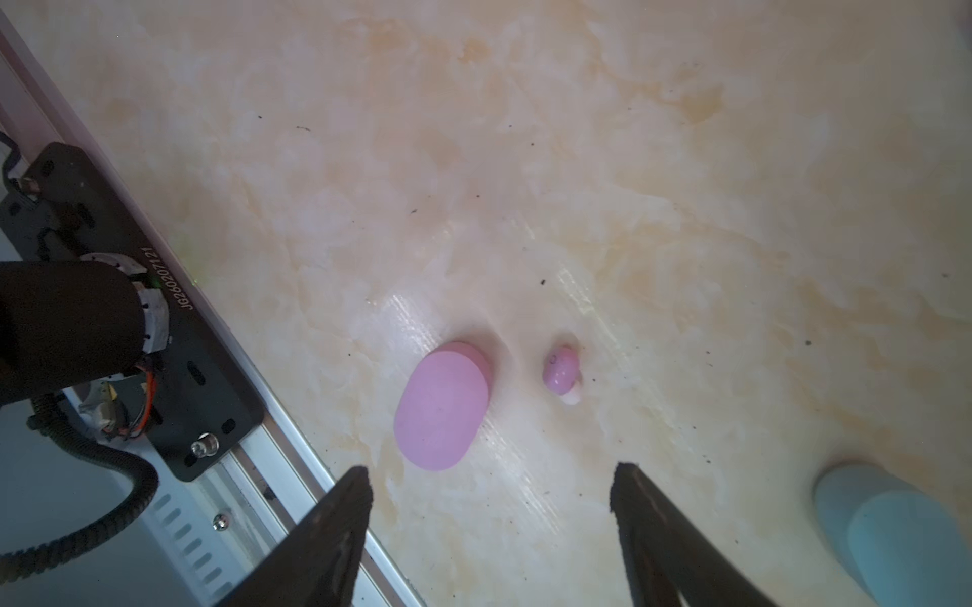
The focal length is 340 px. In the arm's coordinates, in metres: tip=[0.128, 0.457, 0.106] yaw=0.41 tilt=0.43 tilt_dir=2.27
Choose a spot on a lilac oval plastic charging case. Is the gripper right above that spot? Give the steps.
Lilac oval plastic charging case: at (442, 407)
Spot straight below the gripper: (512, 384)
Gap right in the picture ≈ -0.032 m
Gap up in the picture ≈ -0.004 m
Picture right, in the arm's axes = (cos(yaw), sin(yaw)) = (cos(0.41), sin(0.41)) = (0.917, 0.399)
Picture up, in the arm's axes = (-sin(yaw), cos(yaw)) = (-0.399, 0.917)
Move = gap right × picture right + gap up × picture up = -0.032 × (0.917, 0.399) + (-0.004) × (-0.399, 0.917) = (-0.028, -0.016) m
New position = tip + move = (0.128, 0.457) + (-0.028, -0.016) = (0.100, 0.441) m
Length of the move = √((-0.028)² + (-0.016)²) = 0.032 m
Lined up (within 0.02 m)? 0.032 ≥ 0.02, so no
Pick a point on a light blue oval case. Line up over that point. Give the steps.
Light blue oval case: at (889, 530)
Spot straight below the gripper: (512, 384)
Gap right in the picture ≈ 0.161 m
Gap up in the picture ≈ -0.045 m
Picture right, in the arm's axes = (cos(yaw), sin(yaw)) = (cos(0.41), sin(0.41)) = (0.917, 0.399)
Picture up, in the arm's axes = (-sin(yaw), cos(yaw)) = (-0.399, 0.917)
Move = gap right × picture right + gap up × picture up = 0.161 × (0.917, 0.399) + (-0.045) × (-0.399, 0.917) = (0.166, 0.023) m
New position = tip + move = (0.128, 0.457) + (0.166, 0.023) = (0.294, 0.480) m
Length of the move = √(0.166² + 0.023²) = 0.168 m
Already lined up (within 0.02 m)? 0.168 ≥ 0.02, so no
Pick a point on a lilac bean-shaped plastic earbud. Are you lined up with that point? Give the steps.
Lilac bean-shaped plastic earbud: at (561, 375)
Spot straight below the gripper: (512, 384)
Gap right in the picture ≈ 0.025 m
Gap up in the picture ≈ 0.010 m
Picture right, in the arm's axes = (cos(yaw), sin(yaw)) = (cos(0.41), sin(0.41)) = (0.917, 0.399)
Picture up, in the arm's axes = (-sin(yaw), cos(yaw)) = (-0.399, 0.917)
Move = gap right × picture right + gap up × picture up = 0.025 × (0.917, 0.399) + 0.010 × (-0.399, 0.917) = (0.019, 0.019) m
New position = tip + move = (0.128, 0.457) + (0.019, 0.019) = (0.147, 0.476) m
Length of the move = √(0.019² + 0.019²) = 0.027 m
Lined up (within 0.02 m)? 0.027 ≥ 0.02, so no
